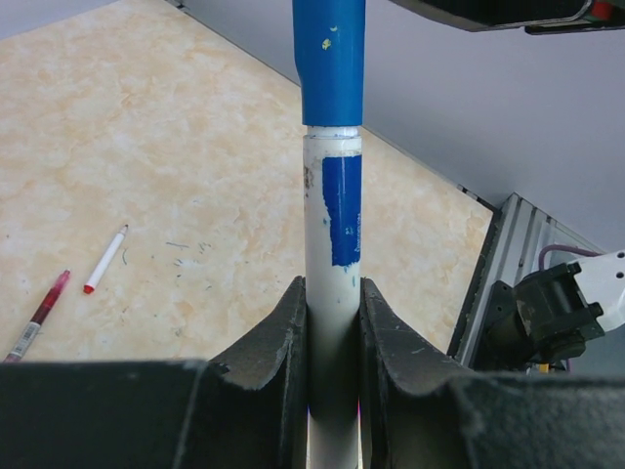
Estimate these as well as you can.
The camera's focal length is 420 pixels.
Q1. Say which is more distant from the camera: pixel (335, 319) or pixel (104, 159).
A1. Pixel (104, 159).

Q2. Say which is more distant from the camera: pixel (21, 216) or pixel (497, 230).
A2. Pixel (497, 230).

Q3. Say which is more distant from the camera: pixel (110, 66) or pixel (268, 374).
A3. Pixel (110, 66).

